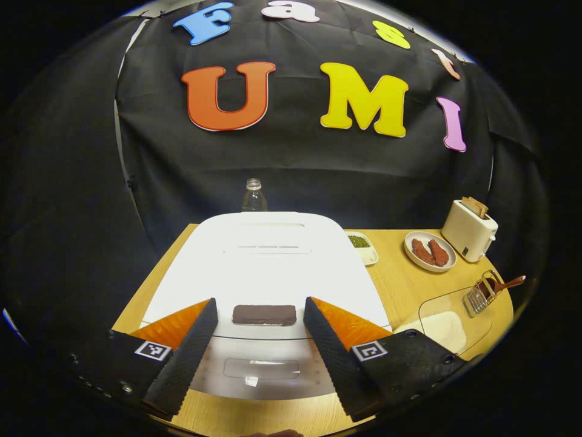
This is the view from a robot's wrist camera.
1. Determine whether the white rice cooker at x=270, y=267 is located at a distance greater than 20 inches from the camera. True or false?
false
2. Work out how far the surface at x=228, y=354 is from the camera's viewpoint. Answer in inches. A rough figure will do. Number only.
4
3. I wonder if the surface at x=298, y=365 is further away from the camera than the surface at x=280, y=319. True or false?
false
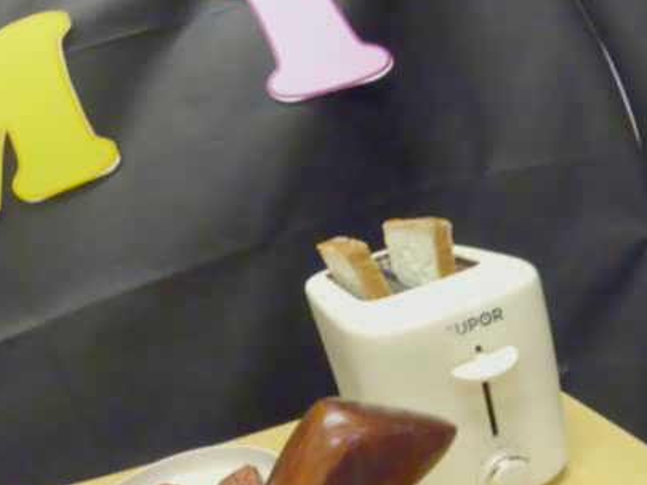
4. Determine whether the dark wooden spoon at x=340, y=455 is located at a distance greater than 2 inches from the camera. True or false?
true
5. Work out how far the white toaster at x=444, y=383 is from the camera's viewpoint. Answer in inches. A rough figure will do. Number only.
10
6. I wonder if the surface at x=47, y=383 is further away from the camera than the surface at x=642, y=279. True or false?
false
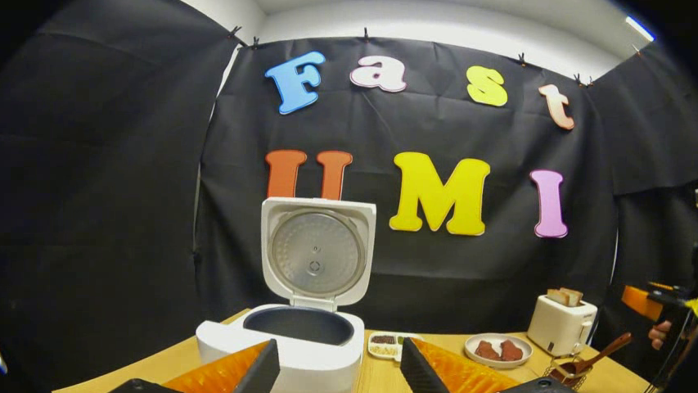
7. Determine whether the rice cooker at x=294, y=364 is located at a distance greater than 6.3 inches from the camera. True or false?
true
8. Work out how far the surface at x=407, y=74 is from the camera's viewpoint. Answer in inches. A rough figure will do. Number only.
36
9. I wonder if the surface at x=354, y=49 is further away from the camera than the surface at x=461, y=225. True or false?
true
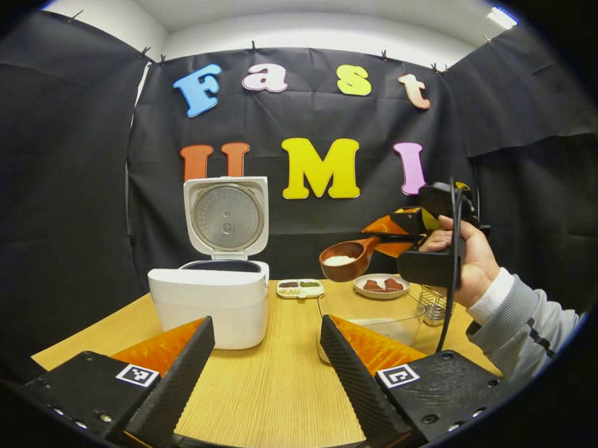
10. Determine whether the wooden table at x=278, y=389 is located at a distance greater than 5.5 inches from the camera. True or false?
true
11. Work out how far the surface at x=306, y=130 is from the camera's viewpoint. Answer in inches. A rough figure will do. Number only.
37
12. I wonder if the surface at x=227, y=266 is further away from the camera than the white rice cooker at x=209, y=302. True or false?
true
